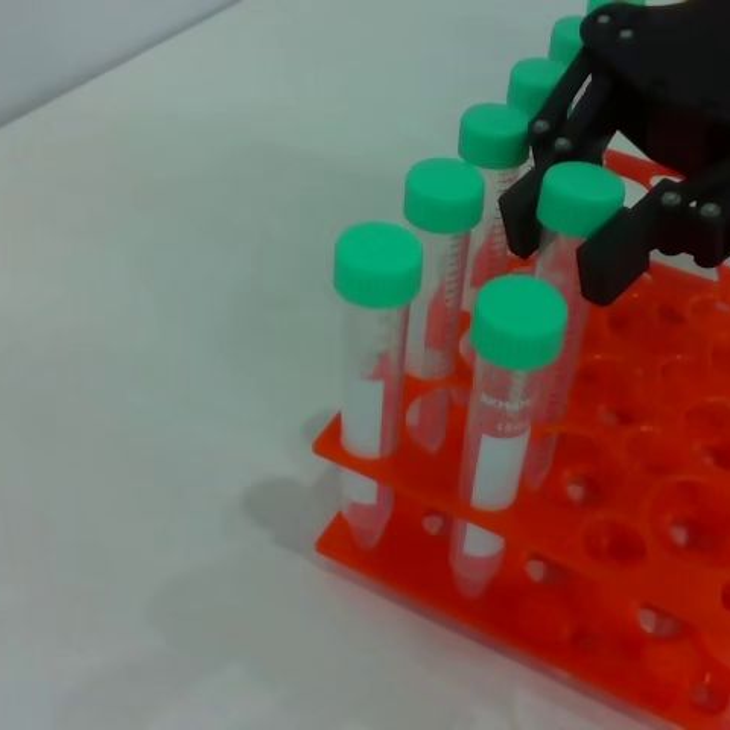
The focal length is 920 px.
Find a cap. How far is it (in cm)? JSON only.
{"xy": [522, 312], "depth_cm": 19.8}
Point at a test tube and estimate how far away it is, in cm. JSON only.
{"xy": [376, 257], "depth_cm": 20.9}
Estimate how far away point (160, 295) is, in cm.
36.8
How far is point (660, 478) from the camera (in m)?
0.254
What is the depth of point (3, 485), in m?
0.294
